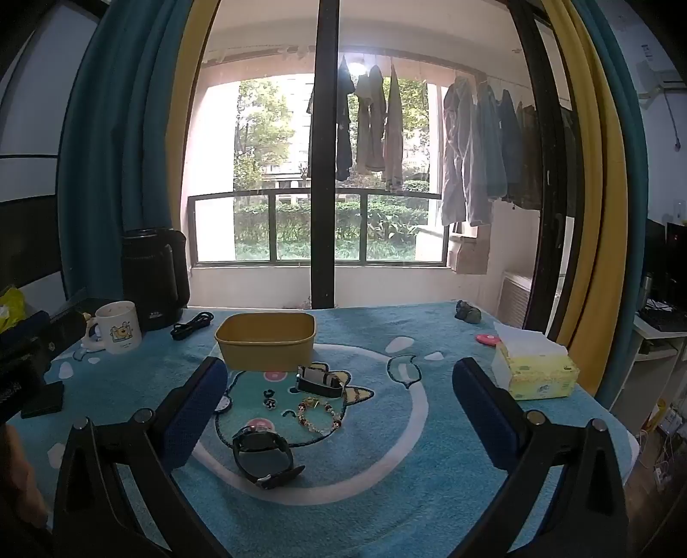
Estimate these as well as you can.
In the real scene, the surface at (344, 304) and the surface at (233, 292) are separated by 91.2cm, point to point.
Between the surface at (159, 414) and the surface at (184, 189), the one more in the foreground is the surface at (159, 414).
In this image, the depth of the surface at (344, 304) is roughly 209.7cm.
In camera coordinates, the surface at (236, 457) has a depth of 20.4cm.
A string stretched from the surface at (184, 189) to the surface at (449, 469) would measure 239.2cm.
